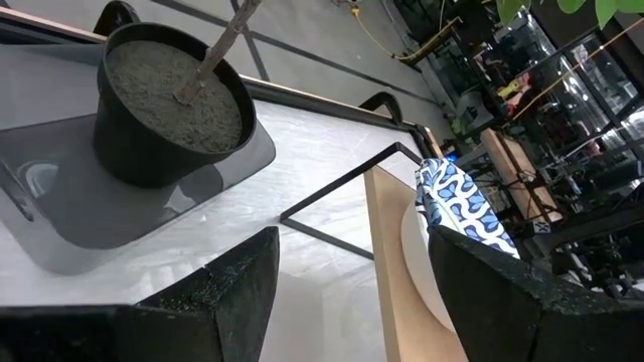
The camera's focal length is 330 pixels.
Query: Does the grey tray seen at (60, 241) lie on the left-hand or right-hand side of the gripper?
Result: Left
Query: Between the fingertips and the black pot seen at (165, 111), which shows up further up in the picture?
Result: The black pot seen at (165, 111)
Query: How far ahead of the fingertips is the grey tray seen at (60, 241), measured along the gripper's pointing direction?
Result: Approximately 2.6 in
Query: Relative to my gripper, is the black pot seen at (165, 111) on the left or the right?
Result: Left
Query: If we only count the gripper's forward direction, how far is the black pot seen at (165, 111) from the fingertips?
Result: Approximately 6.0 in
